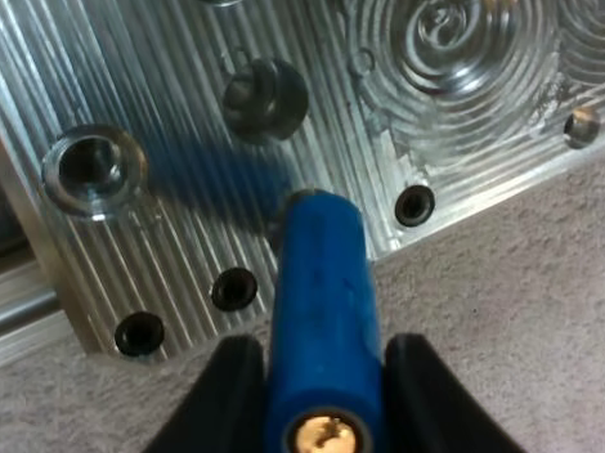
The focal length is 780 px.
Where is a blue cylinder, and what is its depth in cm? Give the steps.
Position in the image: (326, 348)
Edge pixels: (272, 328), (377, 328)
Size in pixels = 377 − 272 = 105 px
True size ≈ 1.5 cm
Depth = focal length × true size / size in pixels = 780 × 1.5 / 105 = 11.1 cm
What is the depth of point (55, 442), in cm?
23.0
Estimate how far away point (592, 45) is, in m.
0.19
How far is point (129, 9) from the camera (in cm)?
14.6
